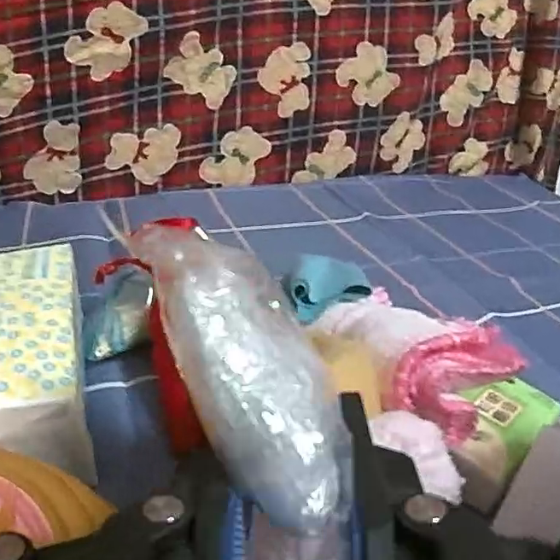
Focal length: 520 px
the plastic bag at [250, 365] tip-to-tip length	2.2 inches
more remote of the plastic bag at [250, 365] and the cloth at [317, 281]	The cloth
